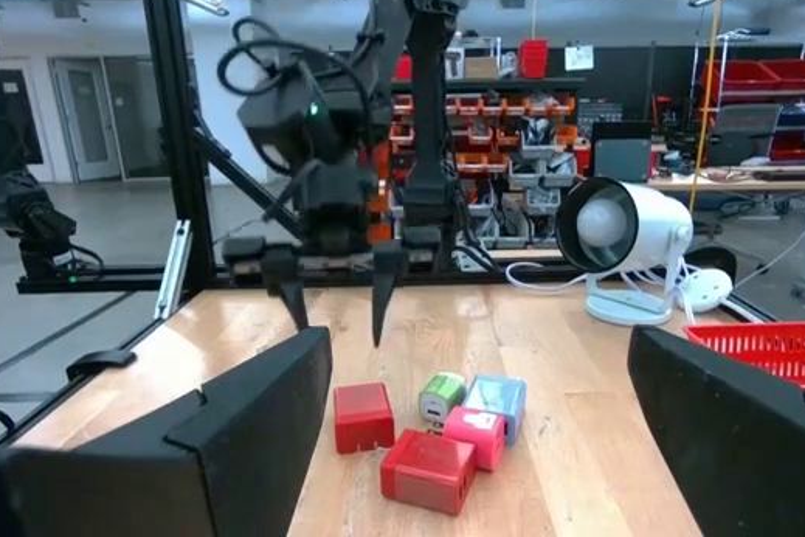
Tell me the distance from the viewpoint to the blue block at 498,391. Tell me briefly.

The depth is 41.0cm.

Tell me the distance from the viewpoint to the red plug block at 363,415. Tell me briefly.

The depth is 38.4cm.

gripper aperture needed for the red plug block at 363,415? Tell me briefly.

My estimate is 4.2cm.

